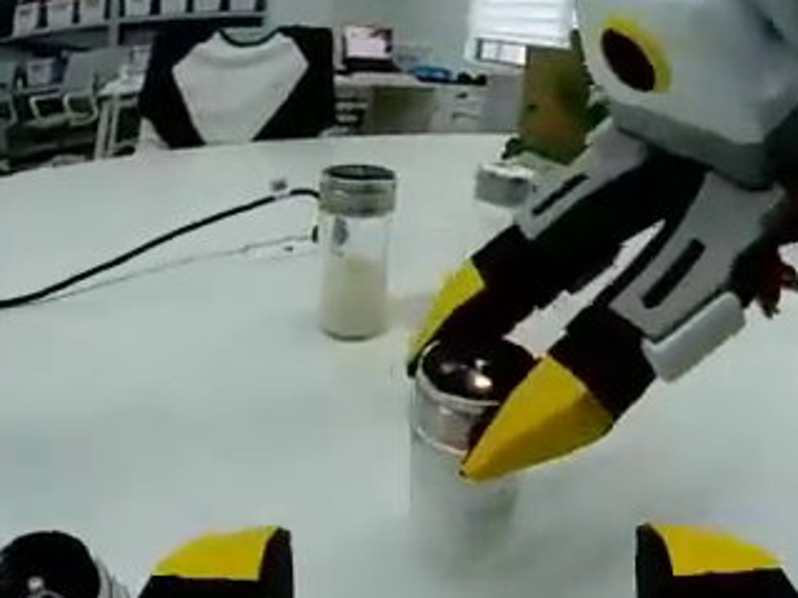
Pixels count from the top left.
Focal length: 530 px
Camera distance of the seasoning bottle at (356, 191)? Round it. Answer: 13 in
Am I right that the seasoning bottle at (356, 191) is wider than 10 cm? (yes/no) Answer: No
